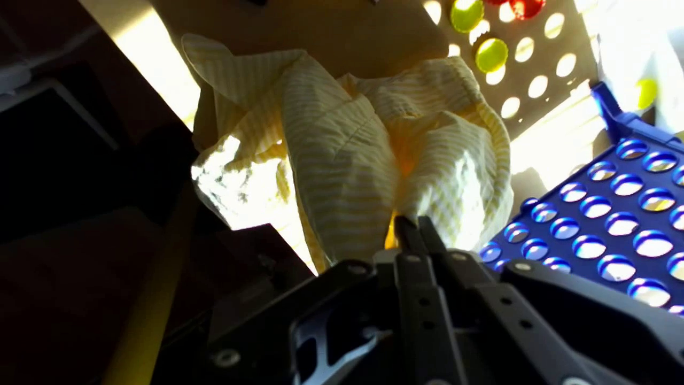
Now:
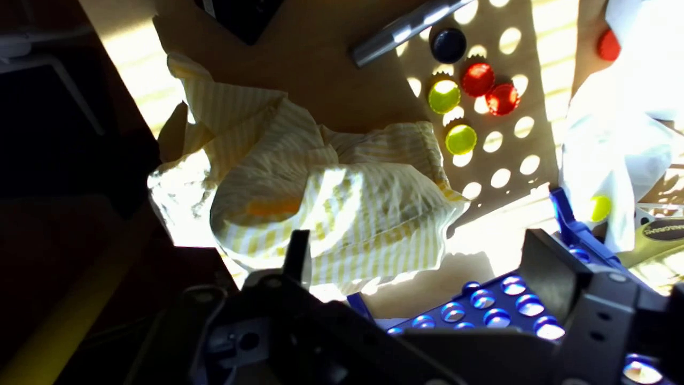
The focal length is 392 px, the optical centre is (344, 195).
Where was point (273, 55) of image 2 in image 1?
[284, 12]
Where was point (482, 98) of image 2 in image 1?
[506, 4]
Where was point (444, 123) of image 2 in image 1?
[471, 41]
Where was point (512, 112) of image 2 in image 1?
[539, 12]
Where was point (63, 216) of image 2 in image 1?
[103, 234]
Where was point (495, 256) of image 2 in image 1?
[544, 168]
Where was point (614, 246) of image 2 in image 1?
[667, 128]
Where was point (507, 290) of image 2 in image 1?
[567, 197]
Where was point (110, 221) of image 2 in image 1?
[148, 228]
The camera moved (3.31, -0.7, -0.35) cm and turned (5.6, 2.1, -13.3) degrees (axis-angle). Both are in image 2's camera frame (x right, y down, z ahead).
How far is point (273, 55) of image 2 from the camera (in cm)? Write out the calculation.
In image 1: (284, 12)
Lens distortion: small
With the camera's turn undone = (284, 12) rotated by (-5.6, -2.1, 13.3) degrees = (310, 46)
Parallax in x = 310 - 273 = 37 px
Pixels from centre = 310 - 344 = -34 px
Depth = (focal length * move right - pixels from centre * move ahead) / parallax = (392 * 3.31 - (-34) * (-0.35)) / 37 = (1297.52 - 11.9) / 37 = 1285.62 / 37 = 34.7 cm
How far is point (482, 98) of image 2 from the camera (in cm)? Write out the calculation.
In image 1: (506, 4)
Lens distortion: small
With the camera's turn undone = (506, 4) rotated by (-5.6, -2.1, 13.3) degrees = (517, 89)
Parallax in x = 517 - 482 = 35 px
Pixels from centre = 517 - 344 = 173 px
Depth = (focal length * move right - pixels from centre * move ahead) / parallax = (392 * 3.31 - 173 * (-0.35)) / 35 = (1297.52 - (-60.55)) / 35 = 1358.07 / 35 = 38.8 cm
